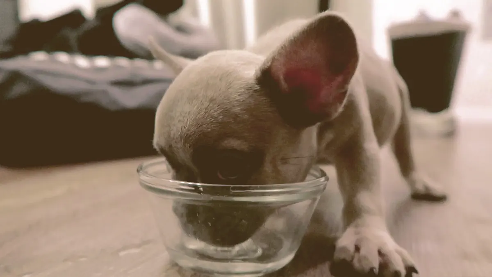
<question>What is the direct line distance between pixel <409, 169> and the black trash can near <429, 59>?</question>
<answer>91.7 cm</answer>
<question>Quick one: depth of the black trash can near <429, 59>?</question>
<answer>184.1 cm</answer>
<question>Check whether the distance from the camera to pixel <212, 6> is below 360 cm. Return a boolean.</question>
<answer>true</answer>
